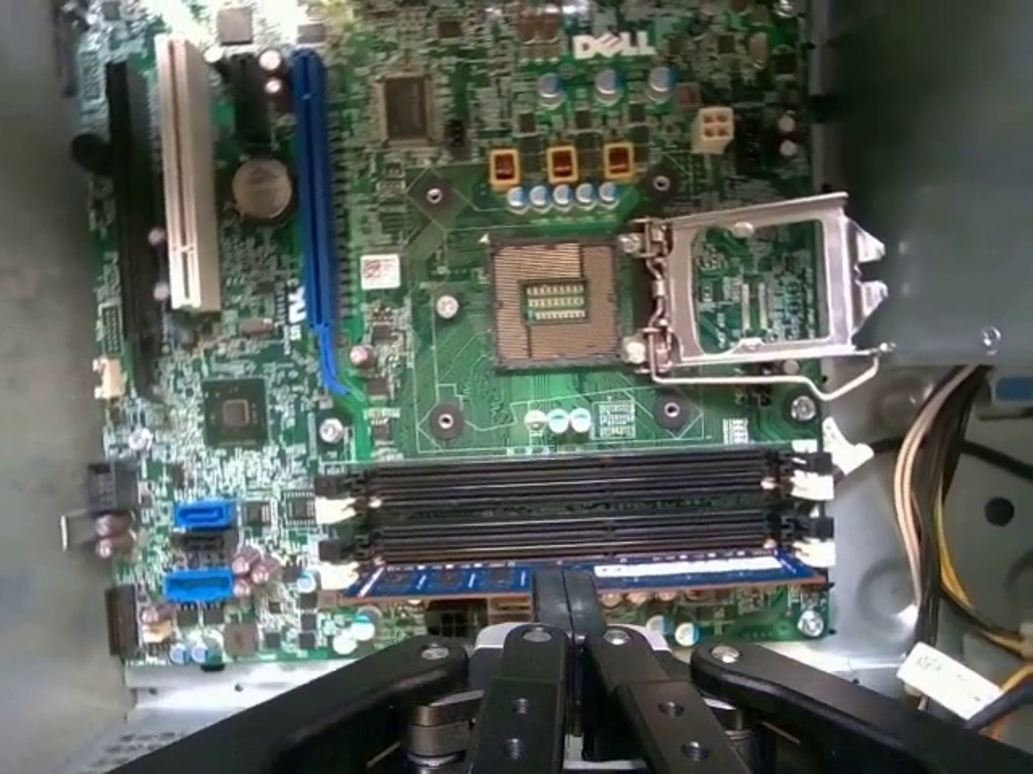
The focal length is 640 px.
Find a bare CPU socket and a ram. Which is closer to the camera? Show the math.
Bare CPU socket: pixel (557, 300), depth ≈ 21.1 cm
Ram: pixel (686, 570), depth ≈ 18.4 cm
Comparison: 18.4 < 21.1
Answer: ram
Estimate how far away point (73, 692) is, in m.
0.205
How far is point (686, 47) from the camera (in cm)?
20.8
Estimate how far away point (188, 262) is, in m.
0.201
